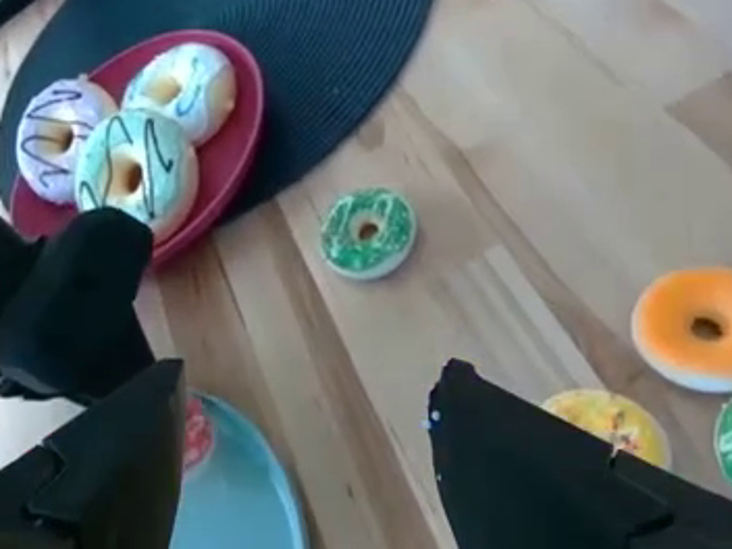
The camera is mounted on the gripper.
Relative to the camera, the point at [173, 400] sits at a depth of 8.7 cm.
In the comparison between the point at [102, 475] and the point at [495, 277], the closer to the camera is the point at [102, 475].
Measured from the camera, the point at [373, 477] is 29.7 cm away.
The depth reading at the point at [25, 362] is 20.2 cm.
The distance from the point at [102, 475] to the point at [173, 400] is 2.4 cm.
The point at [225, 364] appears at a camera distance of 35.1 cm.
